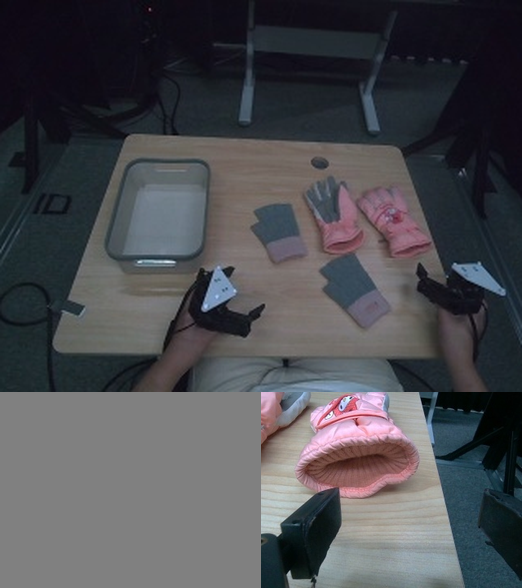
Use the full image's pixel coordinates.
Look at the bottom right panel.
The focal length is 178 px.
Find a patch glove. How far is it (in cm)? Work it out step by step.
Pixel: (358, 449)
Edge pixels: (296, 476), (396, 426)
Size in pixels = √((396 − 296)² + (476 − 426)²) = 112 px
Real size ≈ 8.5 cm
Depth = focal length × real size / size in pixels = 178 × 8.5 / 112 = 13.5 cm
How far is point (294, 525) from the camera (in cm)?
6.1
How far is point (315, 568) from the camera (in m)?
0.07
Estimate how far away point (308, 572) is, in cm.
6.5
